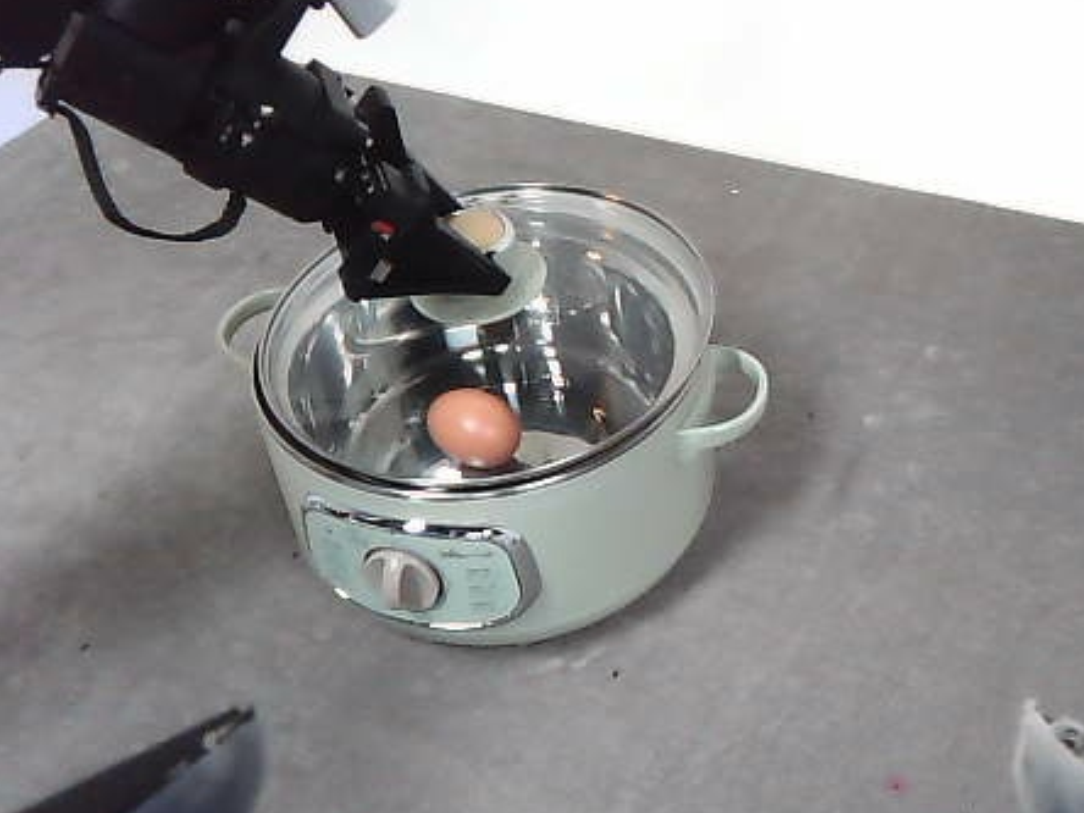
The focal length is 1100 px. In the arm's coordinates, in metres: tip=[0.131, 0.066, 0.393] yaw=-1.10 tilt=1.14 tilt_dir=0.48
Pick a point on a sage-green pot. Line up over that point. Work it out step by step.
Sage-green pot: pixel (572, 543)
Where the gripper would land: below the image
Offset right in the image: about -0.045 m
Offset up in the image: about 0.292 m
Image right, in the arm's axes = (cos(yaw), sin(yaw)) = (cos(-1.10), sin(-1.10)) = (0.454, -0.891)
Image up, in the arm's axes = (-sin(yaw), cos(yaw)) = (0.891, 0.454)
Move = offset right * image right + offset up * image up = -0.045 * (0.454, -0.891) + 0.292 * (0.891, 0.454) = (0.240, 0.173) m
New position = tip + move = (0.131, 0.066) + (0.240, 0.173) = (0.371, 0.239) m
Distance to move = sqrt(0.240^2 + 0.173^2) = 0.296 m
Already lined up (within 0.02 m)? 0.296 >= 0.02, so no
